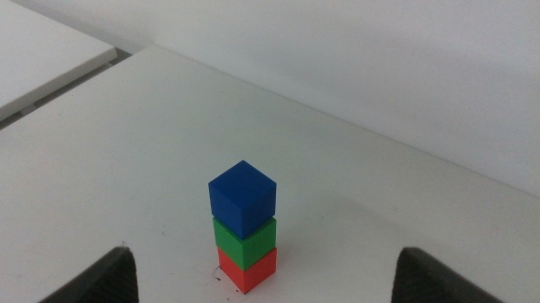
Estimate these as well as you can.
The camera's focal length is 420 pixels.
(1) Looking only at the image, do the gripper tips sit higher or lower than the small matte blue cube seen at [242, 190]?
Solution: Lower
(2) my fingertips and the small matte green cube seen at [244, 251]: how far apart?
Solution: 32.5 centimetres
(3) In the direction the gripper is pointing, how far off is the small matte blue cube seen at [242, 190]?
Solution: 28.1 centimetres
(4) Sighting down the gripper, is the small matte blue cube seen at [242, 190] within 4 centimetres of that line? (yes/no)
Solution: No
